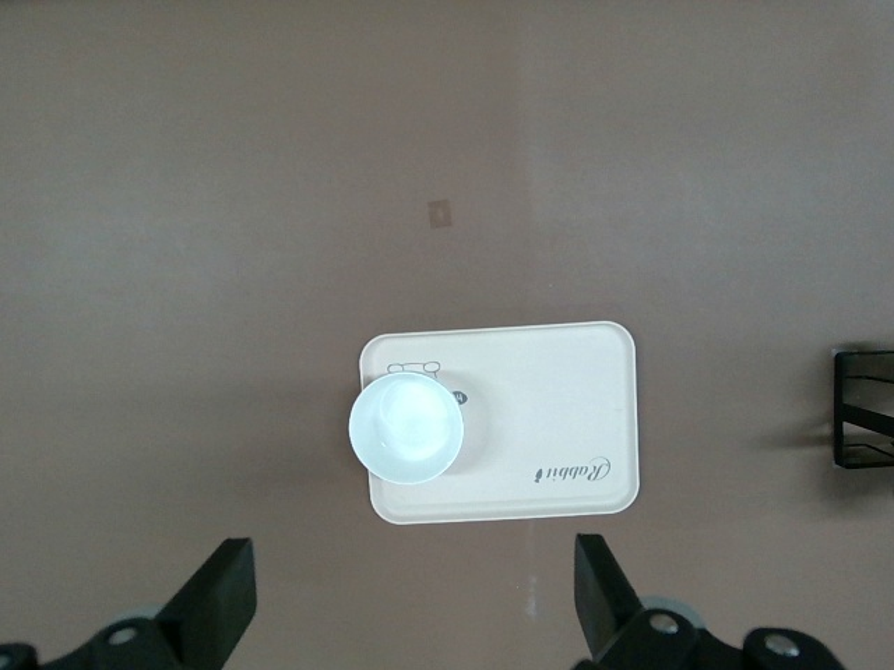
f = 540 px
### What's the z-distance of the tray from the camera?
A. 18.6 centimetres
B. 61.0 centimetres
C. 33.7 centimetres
B

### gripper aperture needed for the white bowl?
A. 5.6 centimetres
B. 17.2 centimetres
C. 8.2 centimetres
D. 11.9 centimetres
D

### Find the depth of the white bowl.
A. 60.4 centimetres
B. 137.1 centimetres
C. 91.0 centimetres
A

